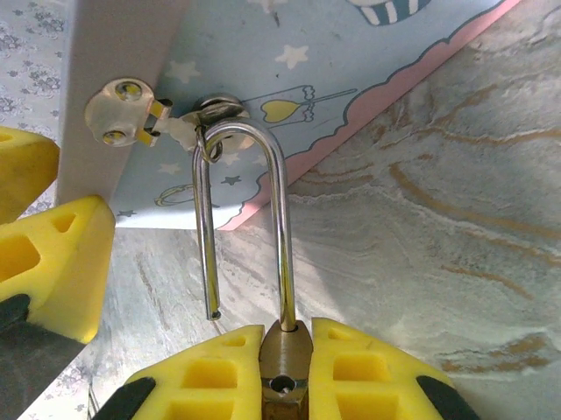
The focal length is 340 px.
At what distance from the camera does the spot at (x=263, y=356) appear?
8.1 centimetres
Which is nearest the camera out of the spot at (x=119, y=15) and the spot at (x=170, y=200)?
the spot at (x=119, y=15)
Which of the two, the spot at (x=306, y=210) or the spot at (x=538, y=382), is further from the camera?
the spot at (x=306, y=210)
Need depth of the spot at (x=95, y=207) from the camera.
10.0 centimetres
